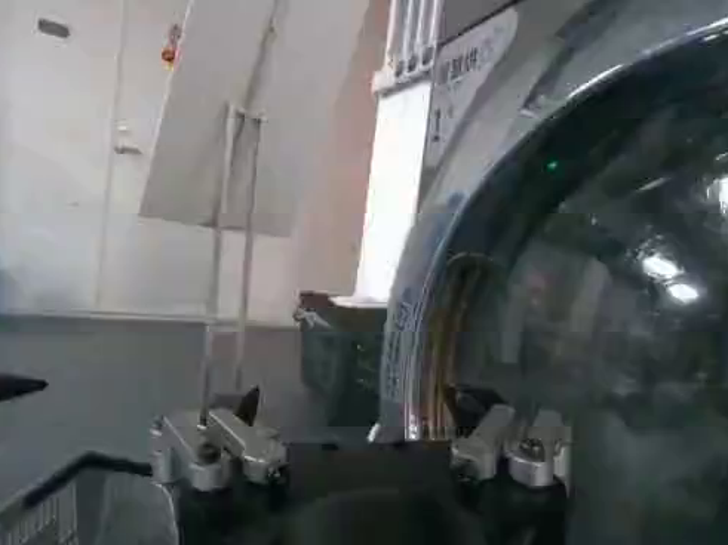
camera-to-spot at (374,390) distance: 1.69 m
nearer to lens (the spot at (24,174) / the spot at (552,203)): the spot at (552,203)
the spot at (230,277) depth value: 3.47 m
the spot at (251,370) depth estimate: 2.48 m
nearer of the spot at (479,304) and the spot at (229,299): the spot at (479,304)
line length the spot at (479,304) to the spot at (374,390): 1.29 m
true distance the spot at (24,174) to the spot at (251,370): 2.12 m
